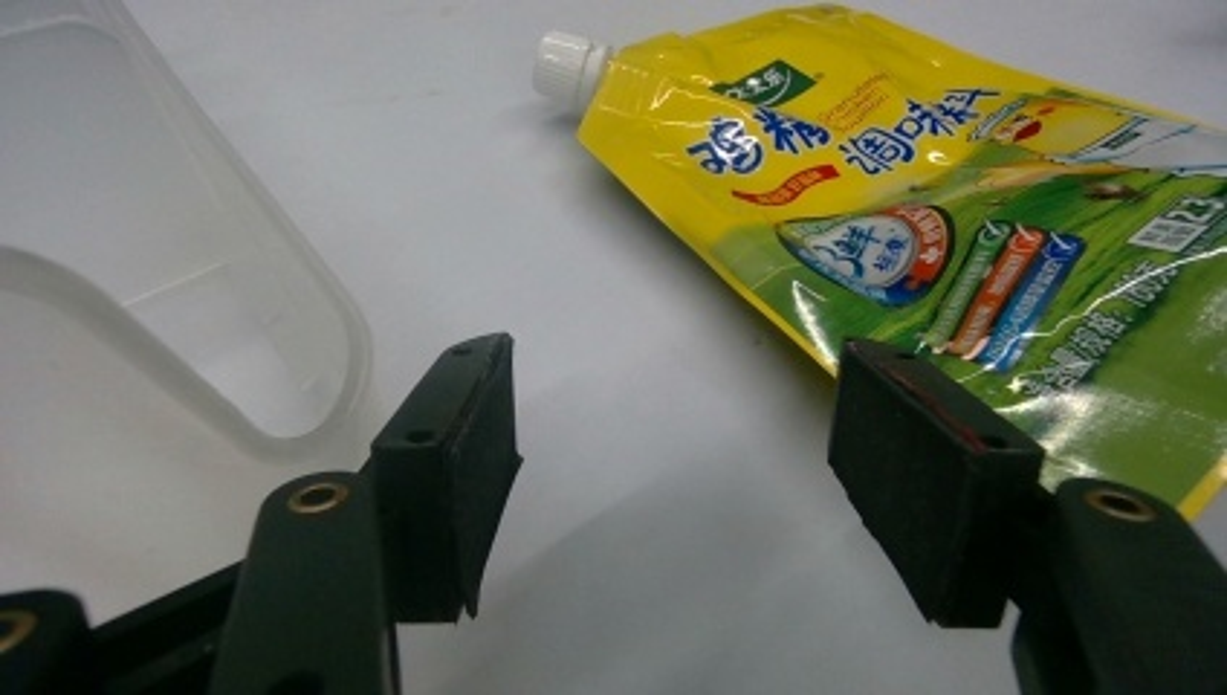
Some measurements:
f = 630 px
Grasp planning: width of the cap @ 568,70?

20 millimeters.

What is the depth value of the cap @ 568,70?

192 millimeters.

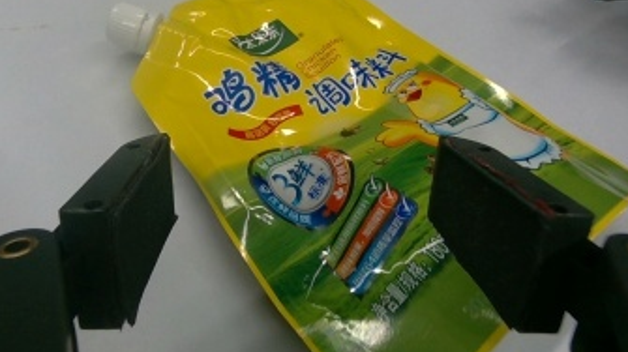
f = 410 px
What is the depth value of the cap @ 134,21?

184 millimeters.

